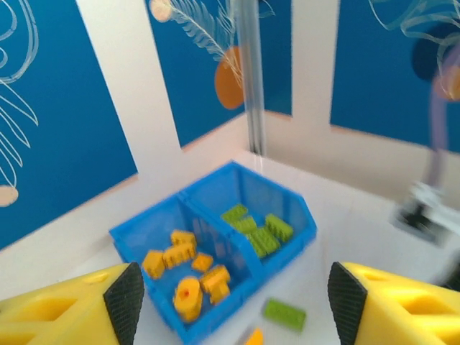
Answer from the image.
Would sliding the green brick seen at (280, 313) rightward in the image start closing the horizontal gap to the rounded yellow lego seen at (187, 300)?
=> No.
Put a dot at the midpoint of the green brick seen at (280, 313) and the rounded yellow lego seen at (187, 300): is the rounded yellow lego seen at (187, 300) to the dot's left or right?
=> Left.
